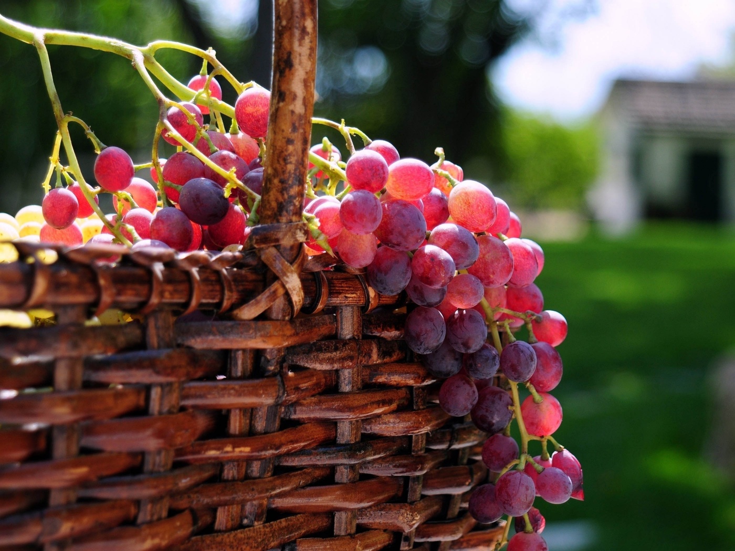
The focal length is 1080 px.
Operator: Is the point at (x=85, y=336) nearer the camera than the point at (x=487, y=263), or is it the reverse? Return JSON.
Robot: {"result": "point at (x=85, y=336)"}
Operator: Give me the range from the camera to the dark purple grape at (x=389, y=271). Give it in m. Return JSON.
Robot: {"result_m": 0.424}
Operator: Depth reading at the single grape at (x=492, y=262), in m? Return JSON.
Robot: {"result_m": 0.446}
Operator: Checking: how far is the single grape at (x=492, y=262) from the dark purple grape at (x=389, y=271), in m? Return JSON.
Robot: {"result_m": 0.048}
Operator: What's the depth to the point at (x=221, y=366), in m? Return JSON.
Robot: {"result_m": 0.394}
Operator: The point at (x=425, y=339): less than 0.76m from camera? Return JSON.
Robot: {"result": true}
